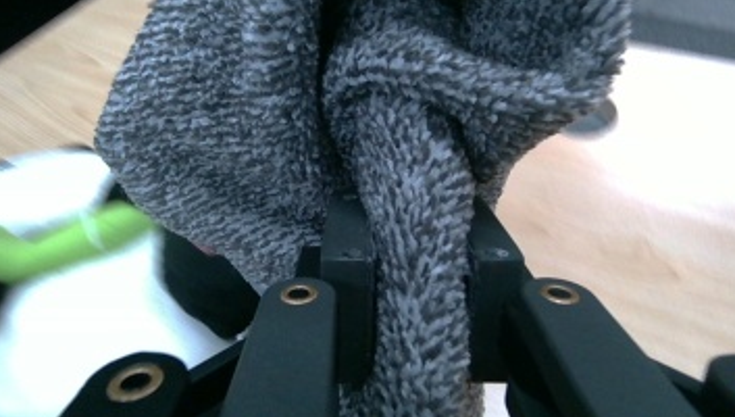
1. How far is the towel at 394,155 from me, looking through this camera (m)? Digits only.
0.081
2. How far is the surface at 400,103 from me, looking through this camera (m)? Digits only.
0.082
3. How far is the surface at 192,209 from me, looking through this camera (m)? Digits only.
0.102
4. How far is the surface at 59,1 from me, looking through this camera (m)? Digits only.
0.544
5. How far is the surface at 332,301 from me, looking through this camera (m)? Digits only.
0.072
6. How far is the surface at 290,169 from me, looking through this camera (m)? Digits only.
0.096
